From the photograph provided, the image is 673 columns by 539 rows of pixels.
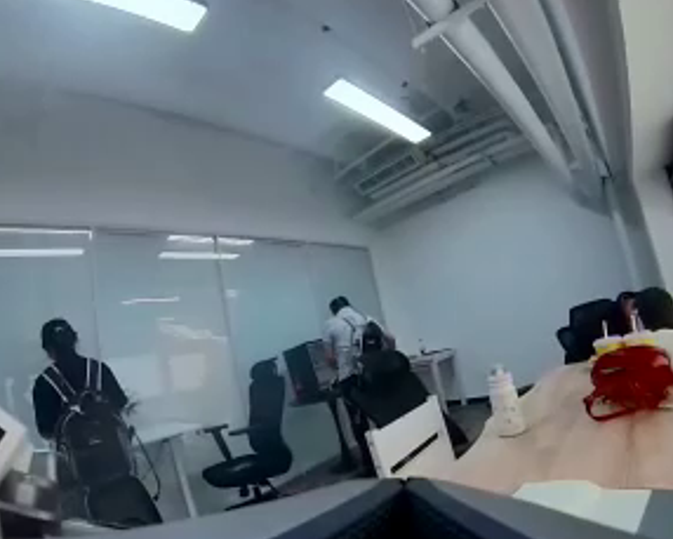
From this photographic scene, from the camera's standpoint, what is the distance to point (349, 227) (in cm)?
456.2

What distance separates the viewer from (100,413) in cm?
151.9

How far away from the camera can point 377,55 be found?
102.83 inches

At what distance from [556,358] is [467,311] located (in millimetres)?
1152

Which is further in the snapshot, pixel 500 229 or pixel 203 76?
pixel 500 229

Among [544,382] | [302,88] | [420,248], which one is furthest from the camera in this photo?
[420,248]

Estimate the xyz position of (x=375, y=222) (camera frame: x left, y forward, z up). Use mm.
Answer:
(-527, 4885, 658)

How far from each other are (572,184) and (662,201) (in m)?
0.925

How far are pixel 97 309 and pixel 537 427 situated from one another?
283.9 cm

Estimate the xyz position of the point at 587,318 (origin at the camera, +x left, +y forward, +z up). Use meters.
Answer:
(-1.342, 1.594, -0.251)

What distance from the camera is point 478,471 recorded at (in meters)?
0.635

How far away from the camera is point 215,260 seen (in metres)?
3.240

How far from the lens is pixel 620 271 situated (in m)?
2.712

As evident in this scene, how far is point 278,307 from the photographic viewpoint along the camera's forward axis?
355.2cm

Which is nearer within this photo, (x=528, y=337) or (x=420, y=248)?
(x=528, y=337)

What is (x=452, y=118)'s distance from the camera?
3407mm

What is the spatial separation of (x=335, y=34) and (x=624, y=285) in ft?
10.923

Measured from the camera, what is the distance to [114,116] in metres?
2.821

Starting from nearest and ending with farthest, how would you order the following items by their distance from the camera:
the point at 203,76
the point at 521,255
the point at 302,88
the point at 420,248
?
the point at 203,76
the point at 302,88
the point at 521,255
the point at 420,248

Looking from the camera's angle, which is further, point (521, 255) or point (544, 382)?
point (521, 255)

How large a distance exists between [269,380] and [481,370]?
2.488m

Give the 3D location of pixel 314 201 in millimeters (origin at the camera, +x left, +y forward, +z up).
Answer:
(271, 4213, 805)

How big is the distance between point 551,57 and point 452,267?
3096mm
